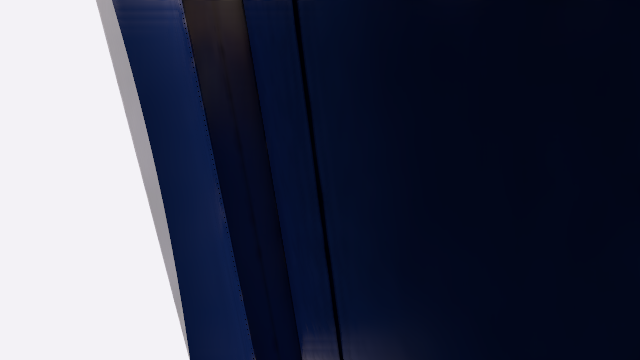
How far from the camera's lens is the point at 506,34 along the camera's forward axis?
11.2 cm

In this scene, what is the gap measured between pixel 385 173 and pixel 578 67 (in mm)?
126

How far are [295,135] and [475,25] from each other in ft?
1.014

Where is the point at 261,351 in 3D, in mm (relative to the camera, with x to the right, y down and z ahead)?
(-126, 370, 745)

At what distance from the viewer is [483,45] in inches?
4.81

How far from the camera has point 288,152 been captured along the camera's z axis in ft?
1.576

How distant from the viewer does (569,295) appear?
0.109 meters

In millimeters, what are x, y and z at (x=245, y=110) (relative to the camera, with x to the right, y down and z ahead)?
(-137, -128, 637)

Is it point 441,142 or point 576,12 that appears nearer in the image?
point 576,12

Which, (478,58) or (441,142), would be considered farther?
(441,142)

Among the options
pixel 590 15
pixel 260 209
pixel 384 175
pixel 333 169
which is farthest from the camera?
pixel 260 209

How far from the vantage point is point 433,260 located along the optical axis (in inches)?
7.10

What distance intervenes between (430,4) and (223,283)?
0.138m

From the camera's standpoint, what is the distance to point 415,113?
170mm

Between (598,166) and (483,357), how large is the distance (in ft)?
0.345

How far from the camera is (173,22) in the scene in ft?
0.253

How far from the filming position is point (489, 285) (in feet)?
0.470

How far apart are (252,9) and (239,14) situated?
0.086m

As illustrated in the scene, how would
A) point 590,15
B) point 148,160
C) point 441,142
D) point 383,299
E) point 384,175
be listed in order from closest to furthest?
point 590,15 → point 441,142 → point 384,175 → point 383,299 → point 148,160

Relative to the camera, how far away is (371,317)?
0.288 m

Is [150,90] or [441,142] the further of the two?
[441,142]

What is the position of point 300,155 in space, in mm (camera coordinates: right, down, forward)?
(-23, -30, 416)

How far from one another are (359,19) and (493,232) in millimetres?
144
